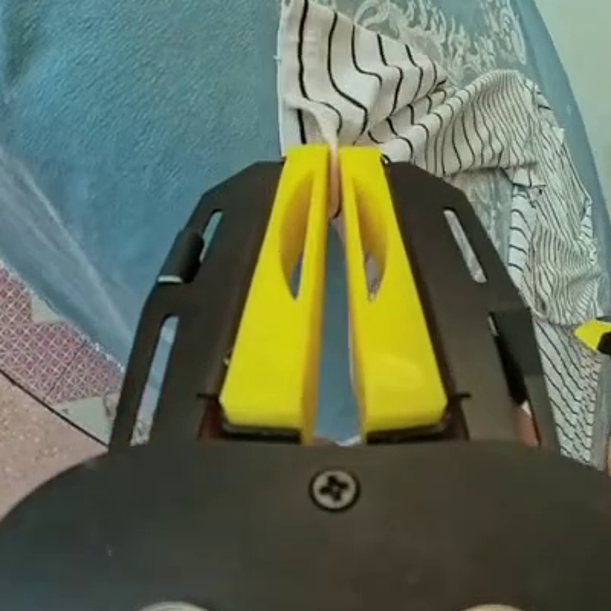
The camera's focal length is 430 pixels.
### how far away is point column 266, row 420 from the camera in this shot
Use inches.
2.8 in

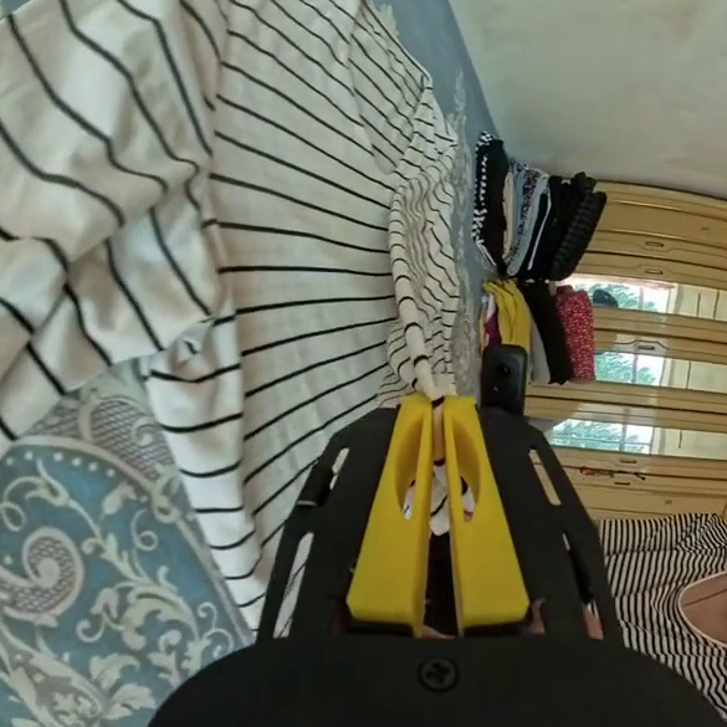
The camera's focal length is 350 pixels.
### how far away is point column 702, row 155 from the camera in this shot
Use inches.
30.9 in

